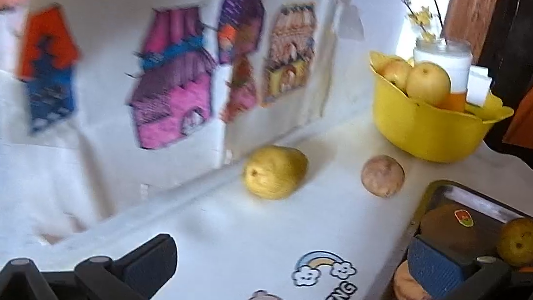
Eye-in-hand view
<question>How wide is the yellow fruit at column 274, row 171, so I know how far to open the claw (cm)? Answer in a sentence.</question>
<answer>The yellow fruit at column 274, row 171 has a width of 6.0 centimetres.</answer>
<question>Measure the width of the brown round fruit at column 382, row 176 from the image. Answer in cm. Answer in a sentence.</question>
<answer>The real-world width of the brown round fruit at column 382, row 176 is close to 4.9 centimetres.</answer>
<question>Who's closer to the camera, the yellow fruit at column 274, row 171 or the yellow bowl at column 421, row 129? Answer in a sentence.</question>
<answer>Between the yellow bowl at column 421, row 129 and the yellow fruit at column 274, row 171, the nearer to the camera turns out to be the yellow fruit.</answer>
